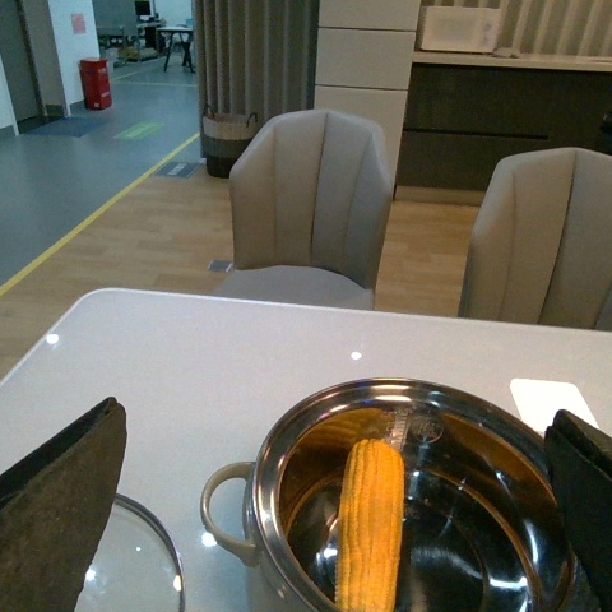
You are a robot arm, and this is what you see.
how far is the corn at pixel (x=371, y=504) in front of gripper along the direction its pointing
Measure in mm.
Around 176 millimeters to go.

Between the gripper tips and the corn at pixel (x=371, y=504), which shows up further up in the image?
The gripper tips are further up in the image.

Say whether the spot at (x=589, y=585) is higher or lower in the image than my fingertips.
The spot at (x=589, y=585) is lower in the image.

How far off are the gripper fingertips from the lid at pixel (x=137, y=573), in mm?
Looks like 413 millimeters.

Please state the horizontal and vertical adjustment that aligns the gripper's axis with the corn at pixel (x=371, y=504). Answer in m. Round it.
Move 0.05 meters to the right and 0.24 meters down.

